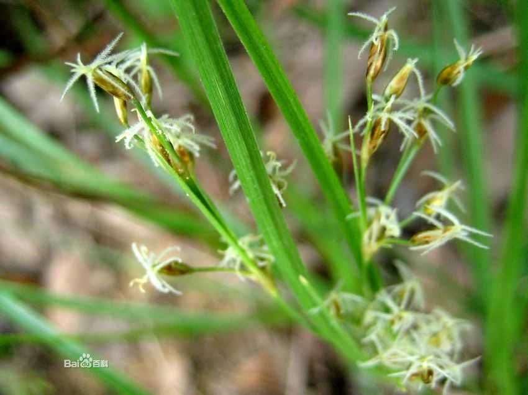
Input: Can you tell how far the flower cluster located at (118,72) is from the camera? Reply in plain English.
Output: 98 mm from the camera.
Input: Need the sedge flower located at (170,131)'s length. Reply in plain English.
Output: I'd put the sedge flower located at (170,131) at 11 mm.
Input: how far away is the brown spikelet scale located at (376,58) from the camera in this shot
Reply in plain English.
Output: The camera is 101 mm from the brown spikelet scale located at (376,58).
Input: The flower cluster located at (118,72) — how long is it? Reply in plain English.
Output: Roughly 12 mm at its longest.
